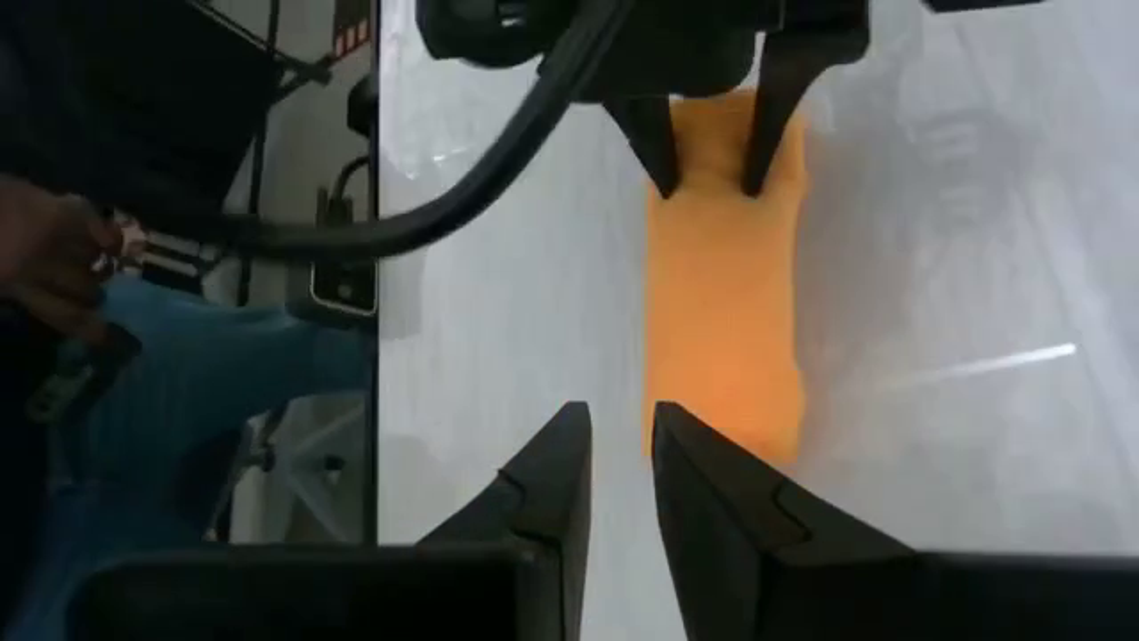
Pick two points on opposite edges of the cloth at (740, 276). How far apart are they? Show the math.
Real size ≈ 5.9 cm
Edge pixels: (646, 274), (792, 278)
Apparent size = sqrt((792 - 646)^2 + (278 - 274)^2) = 146 px
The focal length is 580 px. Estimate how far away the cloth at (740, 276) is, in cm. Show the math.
Depth = focal length * real size / apparent size = 580 * 5.9 / 146 = 23.4 cm
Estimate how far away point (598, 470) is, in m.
0.255
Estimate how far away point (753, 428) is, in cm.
21.7
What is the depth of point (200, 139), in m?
2.089
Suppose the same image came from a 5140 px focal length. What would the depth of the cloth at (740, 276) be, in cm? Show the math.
Depth = focal length * real size / apparent size = 5140 * 5.9 / 146 = 207.7 cm
